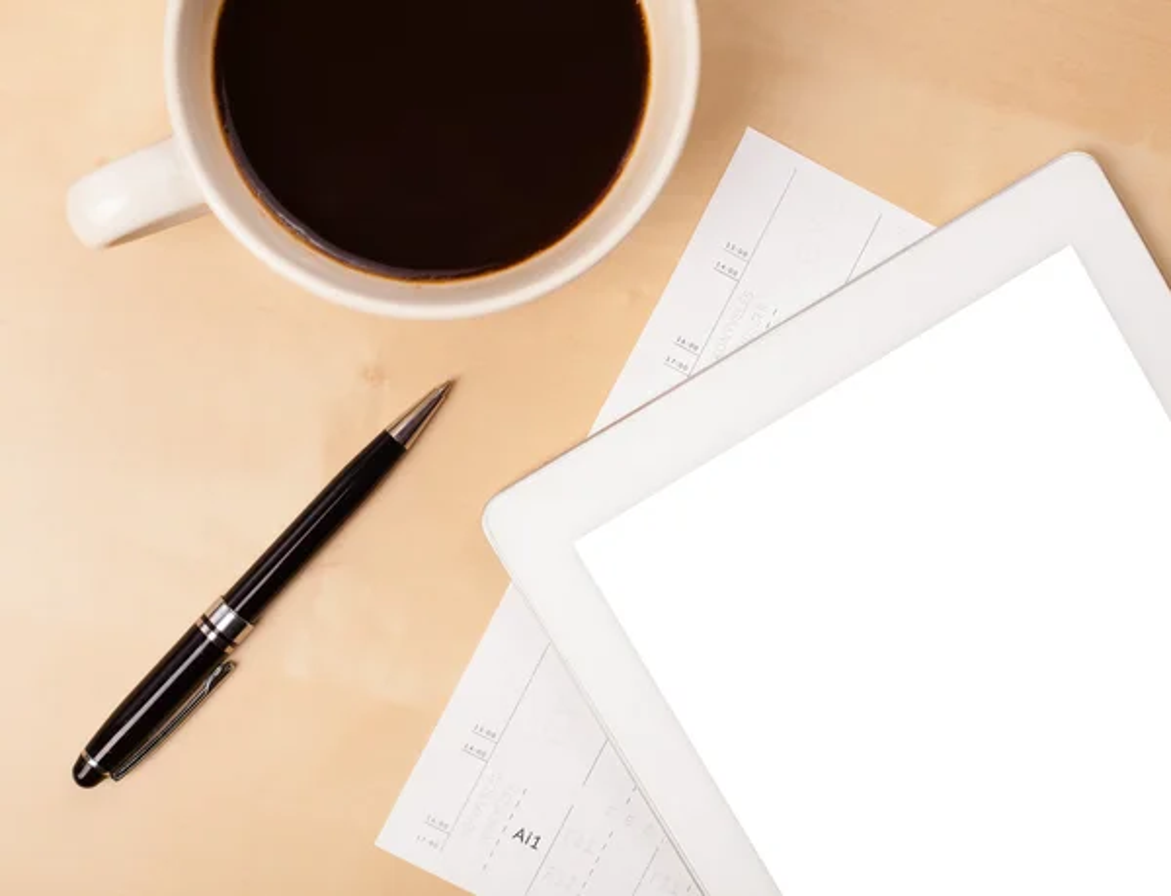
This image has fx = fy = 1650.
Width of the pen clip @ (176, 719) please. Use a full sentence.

The pen clip @ (176, 719) measures 0.3 centimetres across.

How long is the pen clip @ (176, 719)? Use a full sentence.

At full length, the pen clip @ (176, 719) measures close to 4.4 centimetres.

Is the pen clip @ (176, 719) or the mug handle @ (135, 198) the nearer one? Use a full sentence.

In this photo, of the pen clip @ (176, 719) and the mug handle @ (135, 198), the one closer to the camera is the mug handle.

